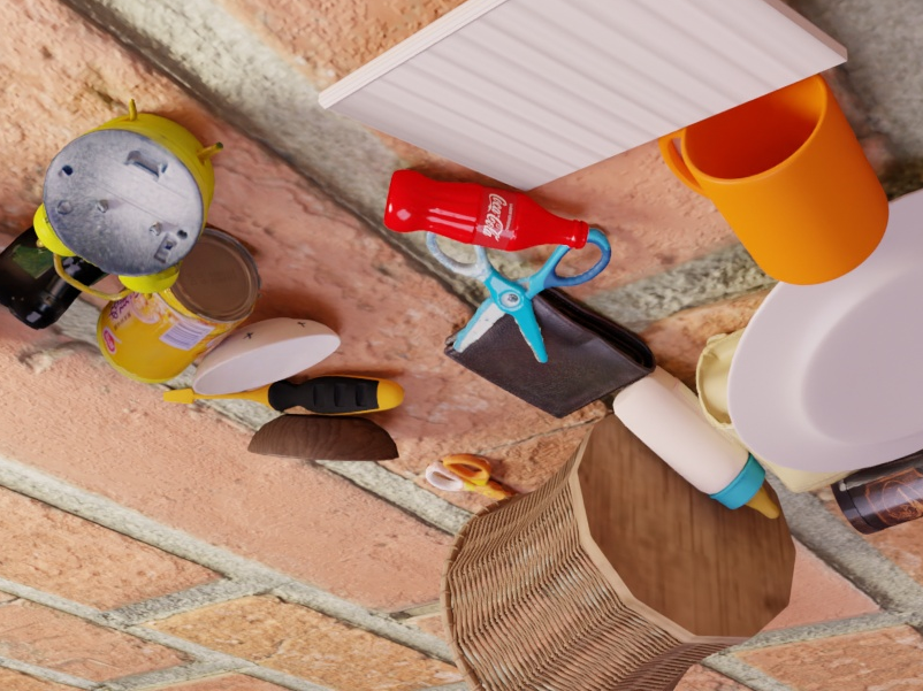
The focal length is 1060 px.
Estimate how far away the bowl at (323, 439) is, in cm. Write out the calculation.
Endpoints: (249, 441), (397, 447)
Real size: about 11.5 cm
Size in the image = sqrt((397 - 249)^2 + (447 - 441)^2) = 148 px
Depth = focal length * real size / size in the image = 1060 * 11.5 / 148 = 82.4 cm
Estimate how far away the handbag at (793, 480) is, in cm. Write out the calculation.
Endpoints: (706, 342), (817, 490)
Real size: about 12.9 cm
Size in the image = sqrt((817 - 706)^2 + (490 - 342)^2) = 185 px
Depth = focal length * real size / size in the image = 1060 * 12.9 / 185 = 73.9 cm
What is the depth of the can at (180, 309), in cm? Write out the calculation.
Endpoints: (109, 363), (251, 255)
Real size: about 11.5 cm
Size in the image = sqrt((251 - 109)^2 + (363 - 255)^2) = 178 px
Depth = focal length * real size / size in the image = 1060 * 11.5 / 178 = 68.5 cm
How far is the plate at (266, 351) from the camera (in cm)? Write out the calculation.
Endpoints: (192, 389), (339, 336)
Real size: about 10.9 cm
Size in the image = sqrt((339 - 192)^2 + (389 - 336)^2) = 156 px
Depth = focal length * real size / size in the image = 1060 * 10.9 / 156 = 74.1 cm
